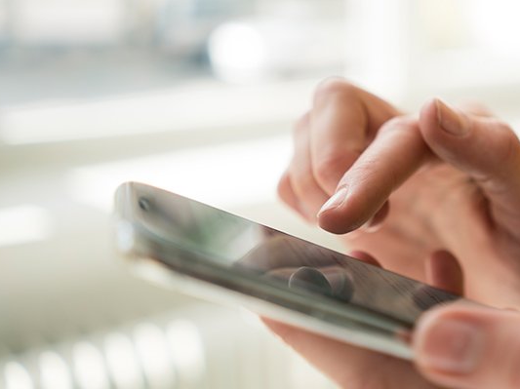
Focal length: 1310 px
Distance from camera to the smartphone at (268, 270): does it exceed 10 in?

yes

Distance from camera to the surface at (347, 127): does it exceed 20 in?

yes

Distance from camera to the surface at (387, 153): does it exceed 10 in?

yes

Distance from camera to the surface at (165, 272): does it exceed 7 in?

yes

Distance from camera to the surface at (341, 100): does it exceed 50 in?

no

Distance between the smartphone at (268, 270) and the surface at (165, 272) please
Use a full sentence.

The distance separating the smartphone at (268, 270) and the surface at (165, 272) is roughly 4.4 cm.

